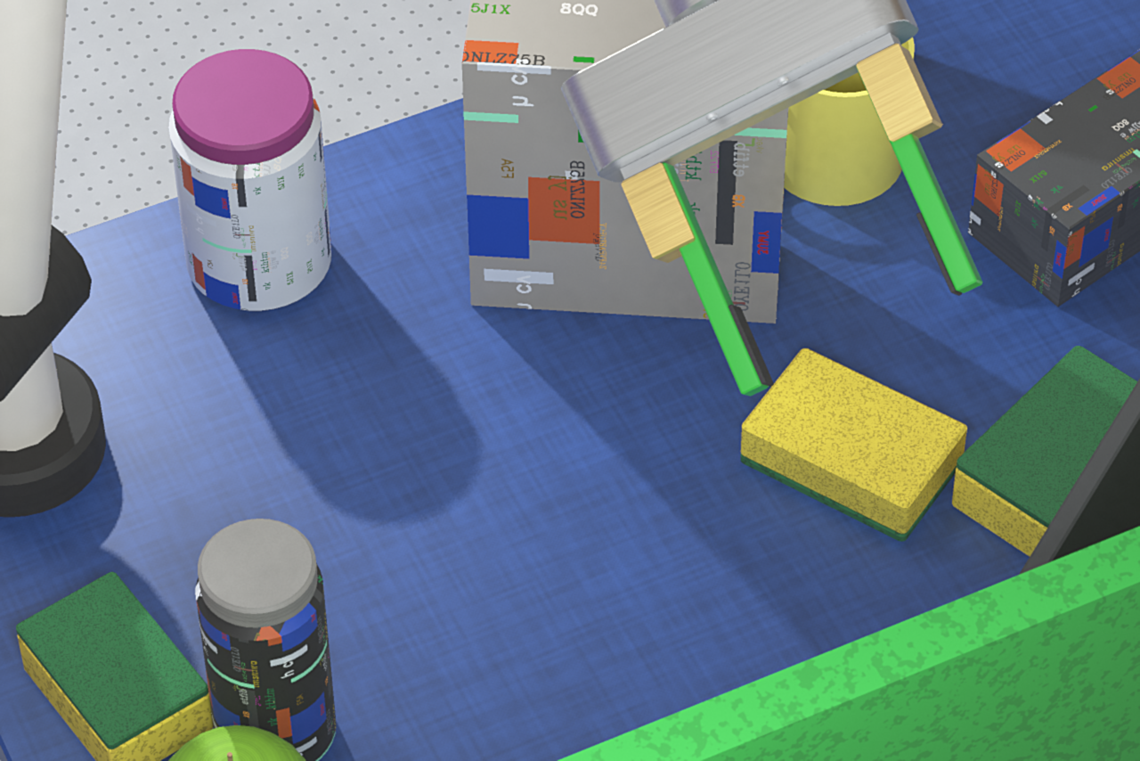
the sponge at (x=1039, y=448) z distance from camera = 1.9 meters.
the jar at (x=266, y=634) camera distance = 1.8 meters.
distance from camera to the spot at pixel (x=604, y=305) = 2.1 meters.
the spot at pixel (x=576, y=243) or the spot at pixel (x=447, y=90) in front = The spot at pixel (x=576, y=243).
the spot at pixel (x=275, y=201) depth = 2.0 meters.
